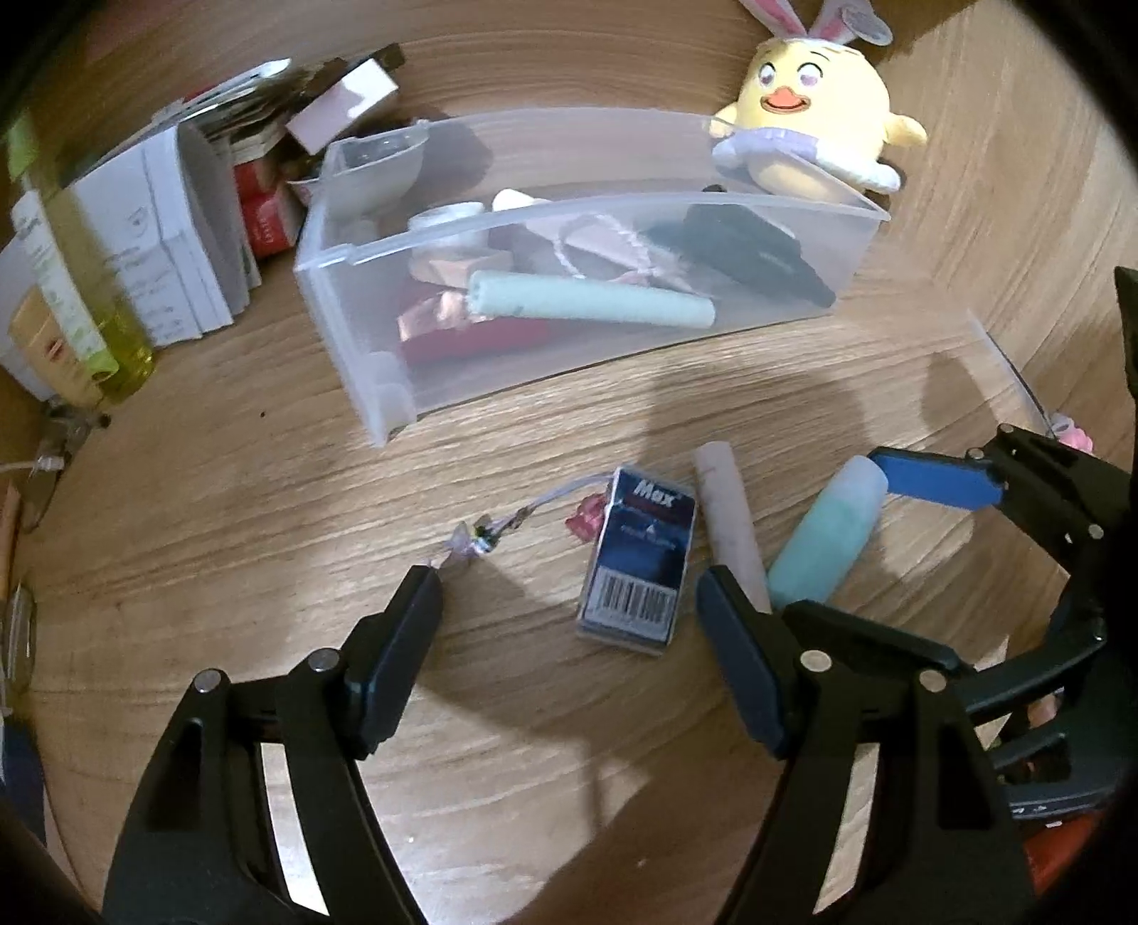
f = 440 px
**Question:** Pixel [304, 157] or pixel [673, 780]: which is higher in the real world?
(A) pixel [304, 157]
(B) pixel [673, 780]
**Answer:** (A) pixel [304, 157]

